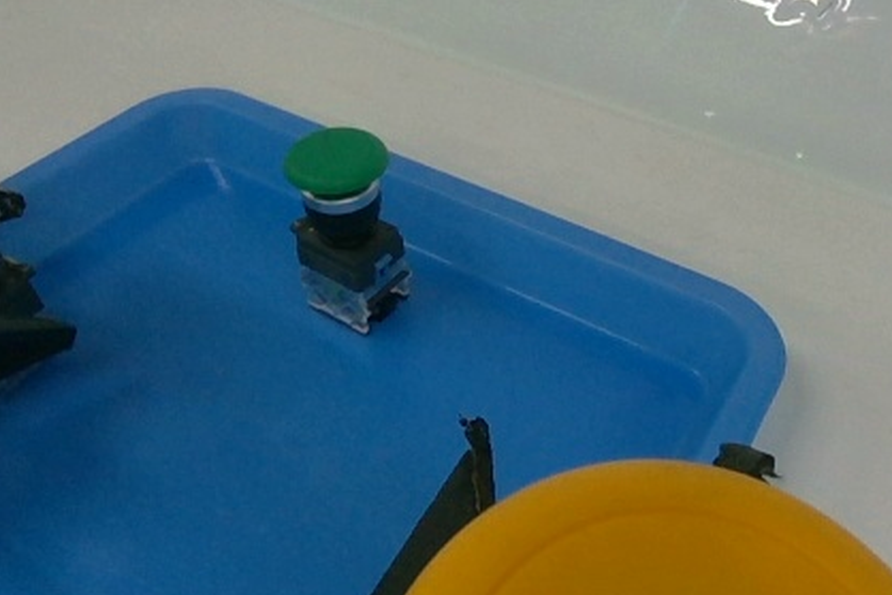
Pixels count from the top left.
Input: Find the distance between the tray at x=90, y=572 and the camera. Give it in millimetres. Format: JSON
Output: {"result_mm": 270}
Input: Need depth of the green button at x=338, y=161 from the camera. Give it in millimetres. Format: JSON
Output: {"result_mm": 308}
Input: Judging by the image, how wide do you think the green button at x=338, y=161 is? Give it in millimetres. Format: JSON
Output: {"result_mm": 37}
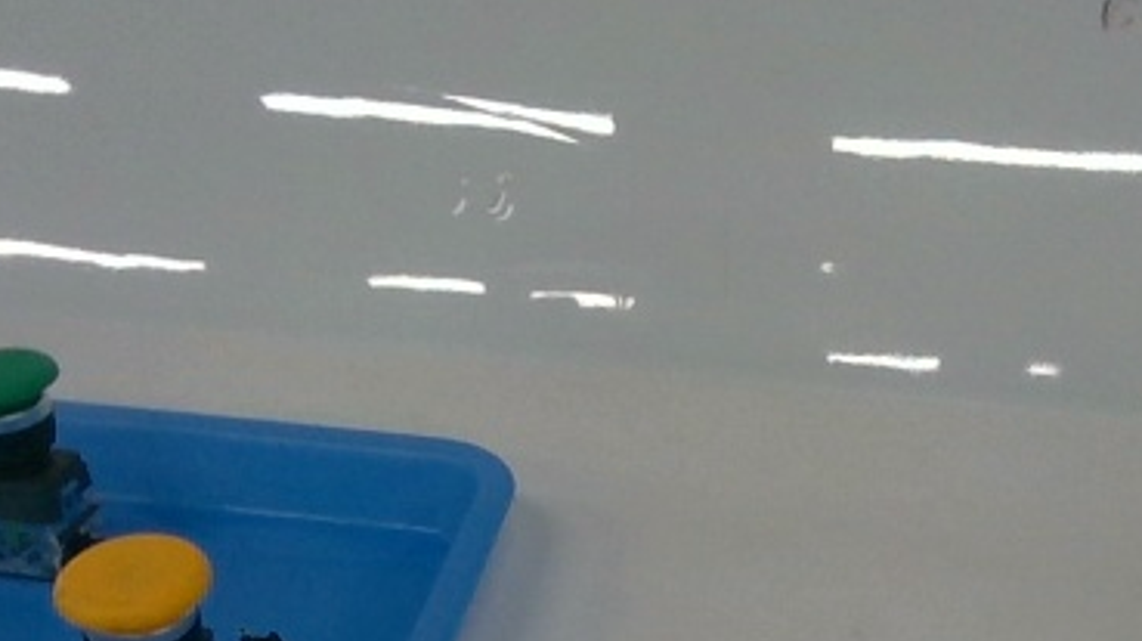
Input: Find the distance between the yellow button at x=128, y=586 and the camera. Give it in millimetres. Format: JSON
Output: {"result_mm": 324}
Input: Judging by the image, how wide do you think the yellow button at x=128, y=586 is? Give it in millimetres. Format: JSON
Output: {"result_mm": 38}
